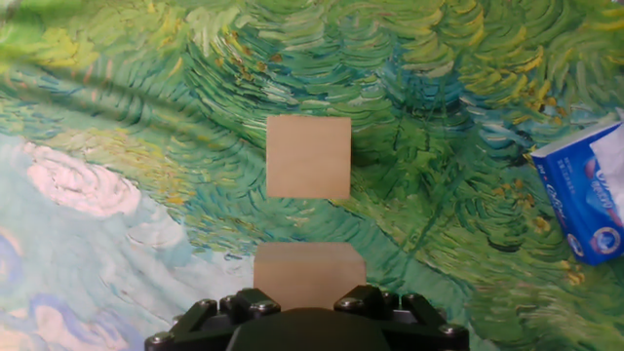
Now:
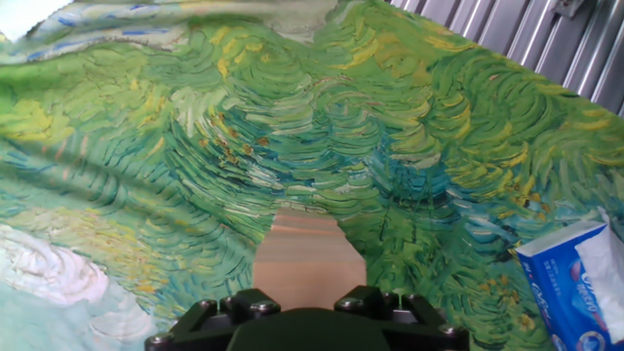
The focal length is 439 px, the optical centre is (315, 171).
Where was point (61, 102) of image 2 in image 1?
[85, 29]
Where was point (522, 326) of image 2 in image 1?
[537, 228]
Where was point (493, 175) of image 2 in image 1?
[508, 81]
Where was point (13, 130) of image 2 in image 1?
[43, 57]
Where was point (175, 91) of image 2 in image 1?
[190, 11]
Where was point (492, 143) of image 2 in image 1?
[506, 49]
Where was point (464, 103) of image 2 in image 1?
[477, 9]
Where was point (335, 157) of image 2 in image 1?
[348, 70]
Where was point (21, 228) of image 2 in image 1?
[59, 149]
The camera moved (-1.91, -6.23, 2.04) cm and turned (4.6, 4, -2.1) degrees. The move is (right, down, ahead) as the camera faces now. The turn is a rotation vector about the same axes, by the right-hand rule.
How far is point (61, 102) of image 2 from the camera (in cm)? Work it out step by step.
Same point in image 1: (85, 29)
Lens distortion: small
Without the rotation = (85, 29) rotated by (-4.6, -4, 2.1) degrees = (55, 53)
Disparity in y = 53 - 102 = -49 px
Pixels from centre = 53 - 171 = -118 px
Depth = (focal length · move down - pixels from centre · move ahead) / disparity = (439 · (-6.23) - (-118) · 2.04) / (-49) = (-2734.97 - (-240.72)) / (-49) = -2494.25 / (-49) = 50.9 cm
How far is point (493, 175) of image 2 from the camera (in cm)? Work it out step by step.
Same point in image 1: (508, 81)
Lens distortion: small
Without the rotation = (508, 81) rotated by (-4.6, -4, 2.1) degrees = (473, 125)
Disparity in y = 125 - 175 = -50 px
Pixels from centre = 125 - 171 = -46 px
Depth = (focal length · move down - pixels from centre · move ahead) / disparity = (439 · (-6.23) - (-46) · 2.04) / (-50) = (-2734.97 - (-93.84)) / (-50) = -2641.13 / (-50) = 52.8 cm
